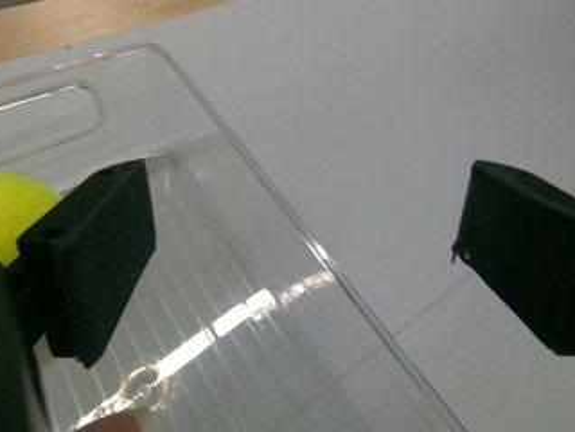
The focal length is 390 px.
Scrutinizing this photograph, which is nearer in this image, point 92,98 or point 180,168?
point 180,168

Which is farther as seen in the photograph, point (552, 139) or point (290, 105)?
point (552, 139)

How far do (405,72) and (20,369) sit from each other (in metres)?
0.335

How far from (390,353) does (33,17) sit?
0.400 metres

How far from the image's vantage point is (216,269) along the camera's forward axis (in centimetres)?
20.9

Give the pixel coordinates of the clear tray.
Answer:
(261,297)

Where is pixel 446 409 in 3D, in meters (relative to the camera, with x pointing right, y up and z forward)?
(0.076, -0.093, 0.187)

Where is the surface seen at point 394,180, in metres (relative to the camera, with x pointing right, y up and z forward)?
(0.071, 0.023, 0.260)

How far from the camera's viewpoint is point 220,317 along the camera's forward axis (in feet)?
0.640

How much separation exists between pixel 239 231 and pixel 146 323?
0.227ft

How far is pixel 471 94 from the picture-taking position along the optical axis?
0.323m

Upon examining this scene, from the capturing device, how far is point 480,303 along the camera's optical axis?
222mm

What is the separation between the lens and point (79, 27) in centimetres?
34.2

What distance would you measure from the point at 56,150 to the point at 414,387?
0.799 ft

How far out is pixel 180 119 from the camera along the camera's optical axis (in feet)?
0.857

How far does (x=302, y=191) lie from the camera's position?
0.244m

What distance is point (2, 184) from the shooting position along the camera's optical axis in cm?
15.4

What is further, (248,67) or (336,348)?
(248,67)
